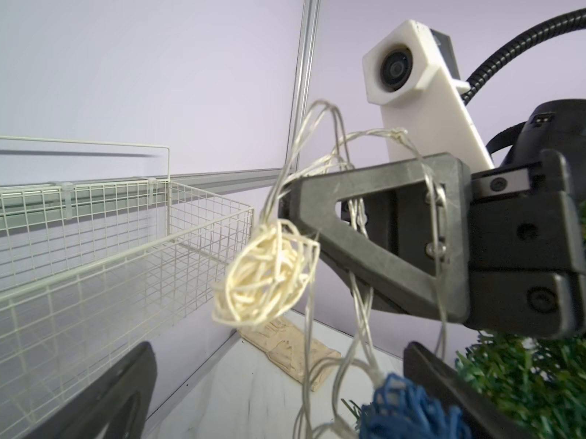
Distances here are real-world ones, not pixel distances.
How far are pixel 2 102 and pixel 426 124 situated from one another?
0.328m

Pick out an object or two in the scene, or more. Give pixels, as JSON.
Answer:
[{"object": "string lights", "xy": [264, 278]}]

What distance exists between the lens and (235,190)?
520mm

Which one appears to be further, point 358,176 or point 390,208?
point 390,208

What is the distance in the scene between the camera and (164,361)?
17.65 inches

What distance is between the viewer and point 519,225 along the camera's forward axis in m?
0.099

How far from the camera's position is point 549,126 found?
0.506 ft

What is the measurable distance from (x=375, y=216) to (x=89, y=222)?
31.3 cm

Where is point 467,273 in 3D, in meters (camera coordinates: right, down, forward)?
(0.069, 0.020, 0.101)

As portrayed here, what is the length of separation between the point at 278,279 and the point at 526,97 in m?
0.687

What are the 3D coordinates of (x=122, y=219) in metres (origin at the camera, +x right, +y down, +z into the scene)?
(-0.220, 0.000, 0.309)

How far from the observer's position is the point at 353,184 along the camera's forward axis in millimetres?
92

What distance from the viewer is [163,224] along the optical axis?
0.371 meters

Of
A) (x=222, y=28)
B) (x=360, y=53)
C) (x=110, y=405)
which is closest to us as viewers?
(x=110, y=405)

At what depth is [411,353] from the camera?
0.315 feet

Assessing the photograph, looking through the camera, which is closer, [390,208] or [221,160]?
[390,208]

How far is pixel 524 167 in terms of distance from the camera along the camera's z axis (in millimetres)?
108

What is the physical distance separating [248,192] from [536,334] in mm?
532
